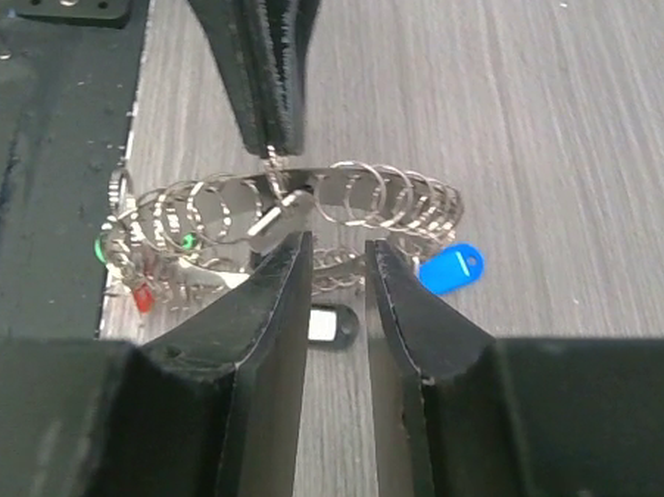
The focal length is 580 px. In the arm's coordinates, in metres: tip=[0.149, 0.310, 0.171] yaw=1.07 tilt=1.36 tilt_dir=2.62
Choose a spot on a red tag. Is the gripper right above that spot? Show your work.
Red tag: at (145, 299)
Where the gripper would land: (299, 365)
Error right in the picture ≈ -0.078 m
Error up in the picture ≈ 0.027 m
Picture right, in the arm's axes = (cos(yaw), sin(yaw)) = (cos(1.07), sin(1.07)) = (0.480, 0.877)
Picture up, in the arm's axes = (-sin(yaw), cos(yaw)) = (-0.877, 0.480)
Move = error right · picture right + error up · picture up = -0.078 · (0.480, 0.877) + 0.027 · (-0.877, 0.480) = (-0.061, -0.055) m
Target = tip + move = (0.149, 0.310) + (-0.061, -0.055) = (0.088, 0.255) m
Distance to move = √((-0.061)² + (-0.055)²) = 0.082 m
Lined up (within 0.02 m)? 0.082 ≥ 0.02, so no
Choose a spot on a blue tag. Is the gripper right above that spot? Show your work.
Blue tag: at (455, 266)
Where the gripper would land: (299, 365)
Error right in the picture ≈ 0.079 m
Error up in the picture ≈ 0.050 m
Picture right, in the arm's axes = (cos(yaw), sin(yaw)) = (cos(1.07), sin(1.07)) = (0.480, 0.877)
Picture up, in the arm's axes = (-sin(yaw), cos(yaw)) = (-0.877, 0.480)
Move = error right · picture right + error up · picture up = 0.079 · (0.480, 0.877) + 0.050 · (-0.877, 0.480) = (-0.006, 0.093) m
Target = tip + move = (0.149, 0.310) + (-0.006, 0.093) = (0.143, 0.403) m
Distance to move = √((-0.006)² + 0.093²) = 0.093 m
Lined up (within 0.02 m)? 0.093 ≥ 0.02, so no
